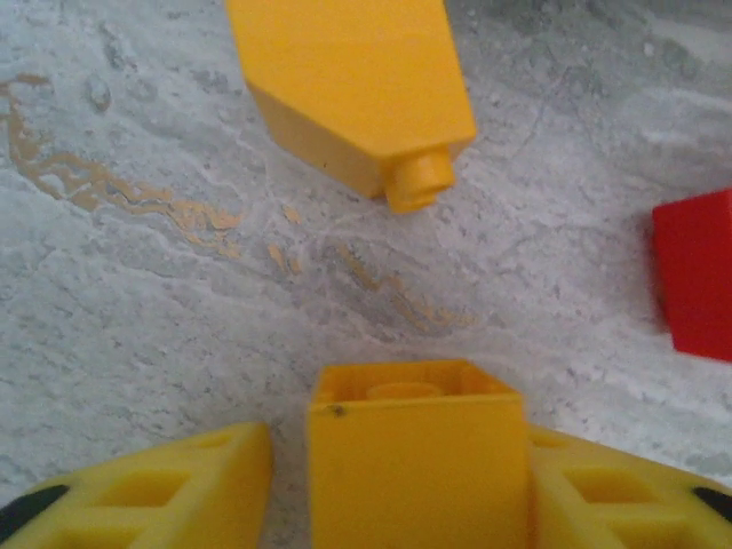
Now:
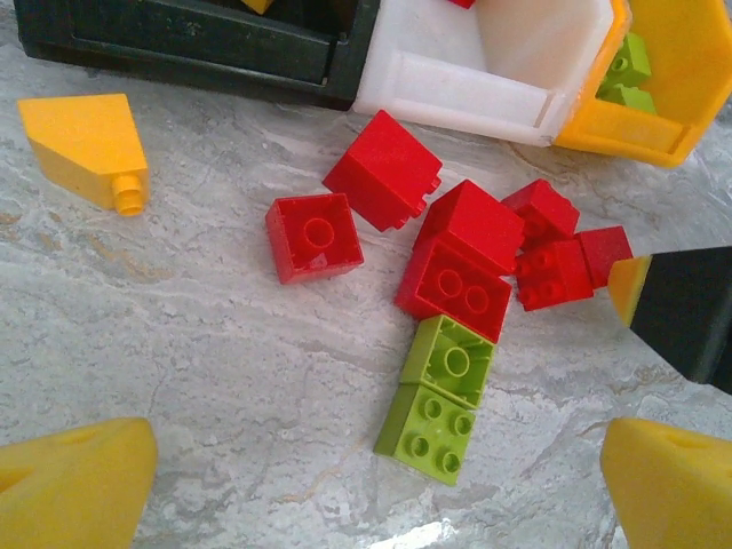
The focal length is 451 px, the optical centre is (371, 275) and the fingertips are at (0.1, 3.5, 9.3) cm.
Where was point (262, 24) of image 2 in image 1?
out of view
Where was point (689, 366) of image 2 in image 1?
out of view
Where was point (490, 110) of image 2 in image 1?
out of view
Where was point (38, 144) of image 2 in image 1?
[262, 94]
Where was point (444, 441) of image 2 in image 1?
out of view
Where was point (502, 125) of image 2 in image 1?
out of view
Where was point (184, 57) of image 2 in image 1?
out of view
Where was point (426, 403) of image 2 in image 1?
out of view
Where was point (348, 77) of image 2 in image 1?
out of view
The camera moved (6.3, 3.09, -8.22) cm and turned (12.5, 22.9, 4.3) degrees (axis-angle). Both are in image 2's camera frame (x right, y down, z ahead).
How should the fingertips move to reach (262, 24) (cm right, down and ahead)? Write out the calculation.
In image 1: out of view, so can't triangulate
Depth ≈ 17.0 cm
Right of the camera ≈ -4.2 cm
Down from the camera ≈ -9.6 cm
From the fingertips = (right, down, depth) − fingertips = (-4.2, -9.6, 17.0) − (0.1, 3.5, 9.3) = (-4.3, -13.1, 7.7) cm
Between the fingers? no
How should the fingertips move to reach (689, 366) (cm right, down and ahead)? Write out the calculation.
In image 1: out of view, so can't triangulate
Depth ≈ 18.5 cm
Right of the camera ≈ 13.2 cm
Down from the camera ≈ 3.8 cm
From the fingertips = (right, down, depth) − fingertips = (13.2, 3.8, 18.5) − (0.1, 3.5, 9.3) = (13.1, 0.3, 9.2) cm
Between the fingers? no
